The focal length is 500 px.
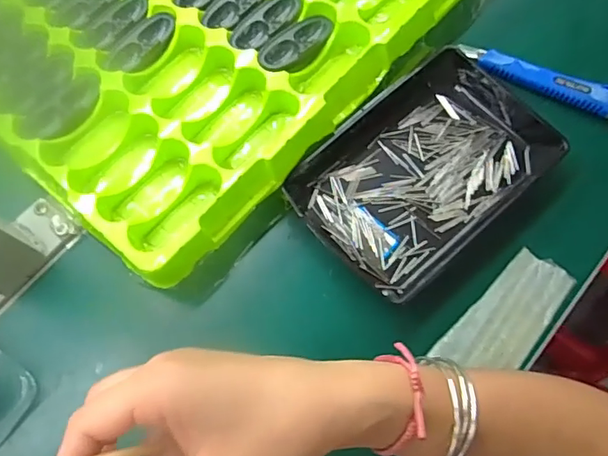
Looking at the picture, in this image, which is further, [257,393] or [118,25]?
[118,25]

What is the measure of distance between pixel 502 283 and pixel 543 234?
0.051m

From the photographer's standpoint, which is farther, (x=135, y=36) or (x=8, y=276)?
(x=135, y=36)

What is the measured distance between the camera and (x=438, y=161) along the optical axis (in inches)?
15.25

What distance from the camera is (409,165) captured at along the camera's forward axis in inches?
15.19

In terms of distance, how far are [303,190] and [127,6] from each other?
20.3 cm

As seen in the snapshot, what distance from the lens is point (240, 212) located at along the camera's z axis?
34.2 cm

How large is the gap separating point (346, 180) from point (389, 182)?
0.109 feet

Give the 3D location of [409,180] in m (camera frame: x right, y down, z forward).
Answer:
(0.080, -0.036, 0.382)

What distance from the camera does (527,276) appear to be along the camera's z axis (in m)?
0.360

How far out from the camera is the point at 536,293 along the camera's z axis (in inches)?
13.98

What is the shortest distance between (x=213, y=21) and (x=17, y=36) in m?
0.149

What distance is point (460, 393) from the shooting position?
251mm

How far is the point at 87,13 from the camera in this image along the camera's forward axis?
0.389 meters

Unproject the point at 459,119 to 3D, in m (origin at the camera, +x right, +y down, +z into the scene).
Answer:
(0.122, -0.085, 0.398)

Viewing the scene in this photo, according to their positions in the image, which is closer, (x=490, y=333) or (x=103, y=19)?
(x=490, y=333)

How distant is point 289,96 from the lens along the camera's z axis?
1.149ft

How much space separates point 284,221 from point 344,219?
0.144 feet

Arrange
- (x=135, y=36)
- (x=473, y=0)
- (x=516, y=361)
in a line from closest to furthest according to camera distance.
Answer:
(x=516, y=361), (x=135, y=36), (x=473, y=0)

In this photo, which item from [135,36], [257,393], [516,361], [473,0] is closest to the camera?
[257,393]

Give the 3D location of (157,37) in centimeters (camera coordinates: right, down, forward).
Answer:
(-11.2, -14.6, 38.2)

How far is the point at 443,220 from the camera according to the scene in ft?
1.222

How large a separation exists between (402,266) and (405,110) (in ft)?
0.420
